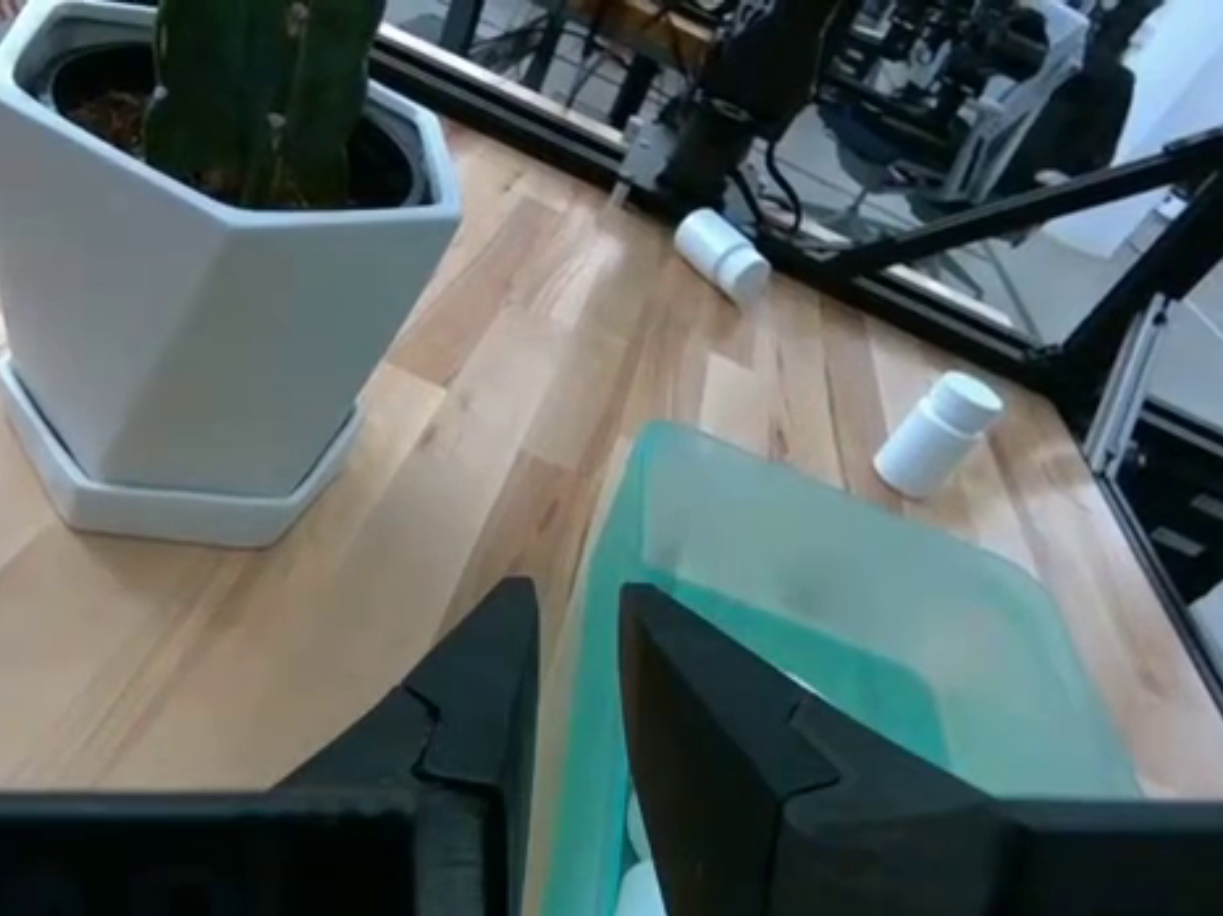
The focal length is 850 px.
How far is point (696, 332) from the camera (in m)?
0.588
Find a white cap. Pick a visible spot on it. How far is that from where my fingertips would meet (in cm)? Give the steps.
Where the fingertips would meet: pixel (588, 628), depth ≈ 11.0 cm
White cap: pixel (967, 405), depth ≈ 46.7 cm
Forward = object depth - fingertip depth = 46.7 - 11.0 = 35.7 cm
Right of the fingertips ≈ 24.2 cm
Down from the fingertips ≈ -6.0 cm
Distance = √(forward² + right² + down²) = √(35.7² + 24.2² + (-6.0)²) = 43.5 cm
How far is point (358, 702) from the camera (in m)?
0.280
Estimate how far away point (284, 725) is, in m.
0.264
